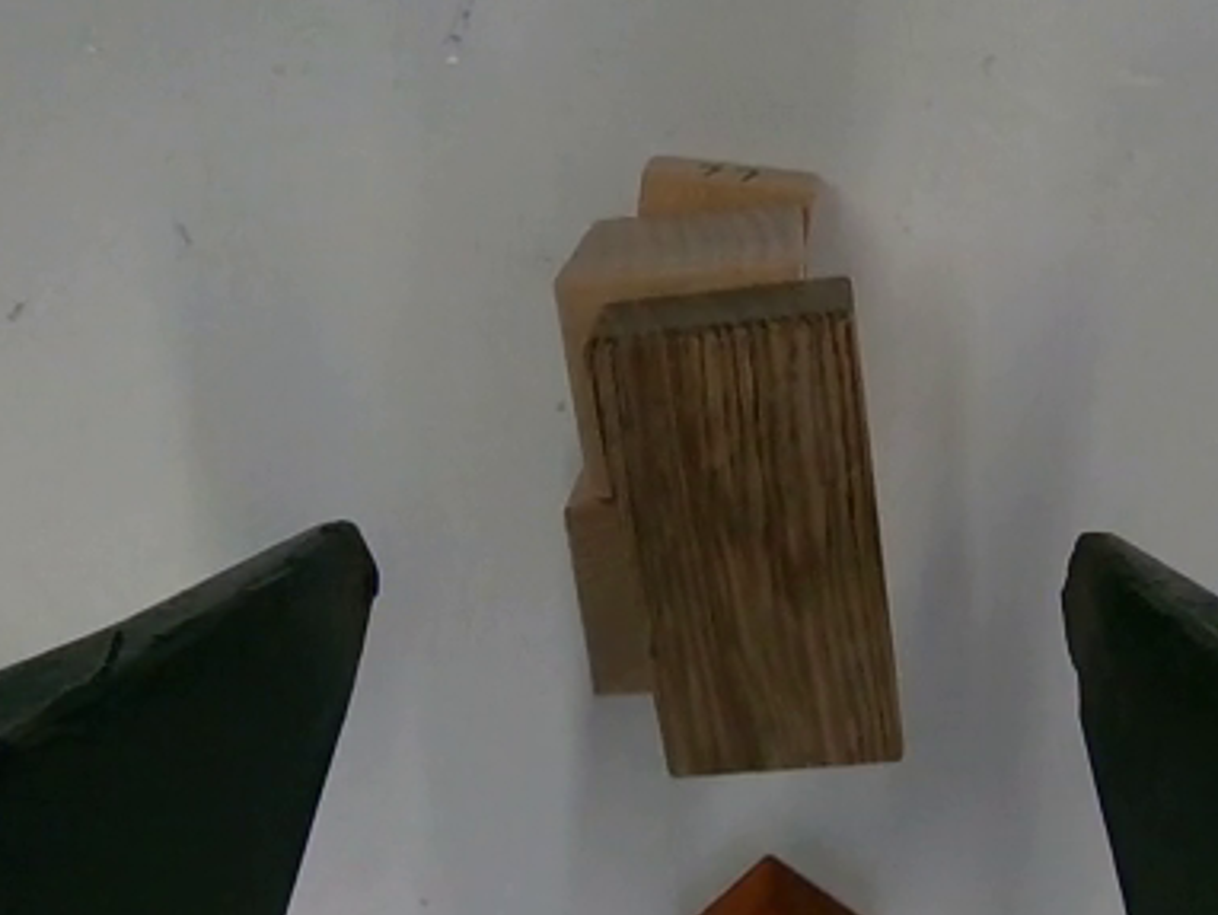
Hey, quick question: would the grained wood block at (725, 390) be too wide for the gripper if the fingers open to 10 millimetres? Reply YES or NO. YES
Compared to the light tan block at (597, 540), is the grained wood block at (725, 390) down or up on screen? up
